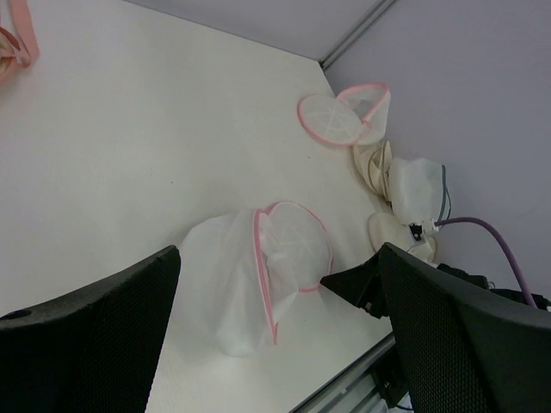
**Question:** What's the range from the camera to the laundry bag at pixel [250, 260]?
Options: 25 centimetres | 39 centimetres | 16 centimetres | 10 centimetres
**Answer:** 39 centimetres

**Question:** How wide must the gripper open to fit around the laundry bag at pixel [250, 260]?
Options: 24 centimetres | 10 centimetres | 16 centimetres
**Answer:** 16 centimetres

